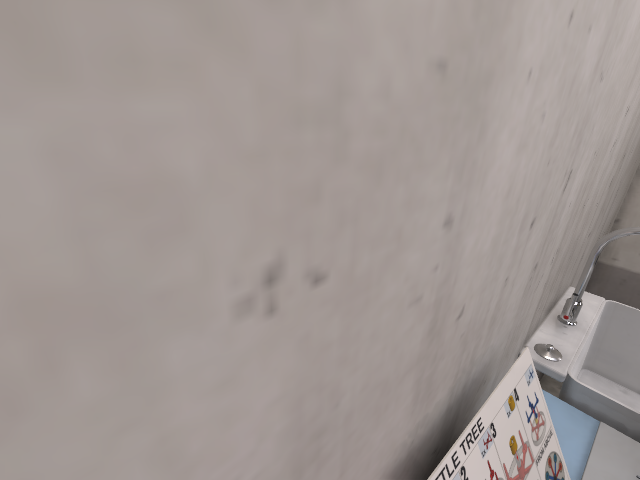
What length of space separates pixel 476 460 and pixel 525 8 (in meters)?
0.564

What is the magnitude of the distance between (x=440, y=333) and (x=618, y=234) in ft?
2.772

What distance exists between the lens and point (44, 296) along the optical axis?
107 millimetres

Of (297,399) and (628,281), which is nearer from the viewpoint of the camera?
(297,399)

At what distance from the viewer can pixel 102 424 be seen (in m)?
0.136

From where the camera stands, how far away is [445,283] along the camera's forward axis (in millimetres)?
351

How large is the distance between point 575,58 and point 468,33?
29.5 cm

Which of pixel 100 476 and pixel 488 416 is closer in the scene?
pixel 100 476

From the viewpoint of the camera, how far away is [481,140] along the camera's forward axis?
0.969 feet

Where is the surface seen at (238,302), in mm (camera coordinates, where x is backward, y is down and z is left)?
(-164, 33, 43)

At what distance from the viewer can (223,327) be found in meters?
0.163

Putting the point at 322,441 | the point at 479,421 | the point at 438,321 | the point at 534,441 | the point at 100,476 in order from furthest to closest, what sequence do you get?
the point at 534,441 > the point at 479,421 > the point at 438,321 > the point at 322,441 > the point at 100,476

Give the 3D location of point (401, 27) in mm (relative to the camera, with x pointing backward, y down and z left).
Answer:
(-179, -122, -47)

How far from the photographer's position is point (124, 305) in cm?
12.6

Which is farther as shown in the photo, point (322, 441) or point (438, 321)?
point (438, 321)

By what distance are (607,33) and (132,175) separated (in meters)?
0.667

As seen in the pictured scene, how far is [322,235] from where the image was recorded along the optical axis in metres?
0.191

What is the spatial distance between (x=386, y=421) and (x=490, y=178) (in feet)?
0.988

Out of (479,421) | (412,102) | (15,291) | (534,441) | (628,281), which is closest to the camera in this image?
(15,291)

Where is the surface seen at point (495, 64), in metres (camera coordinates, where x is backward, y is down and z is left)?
(-0.266, -0.150, -0.150)

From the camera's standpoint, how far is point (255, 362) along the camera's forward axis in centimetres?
18.7

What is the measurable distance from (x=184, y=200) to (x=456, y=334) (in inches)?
16.77

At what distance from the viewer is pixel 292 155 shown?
0.157 m
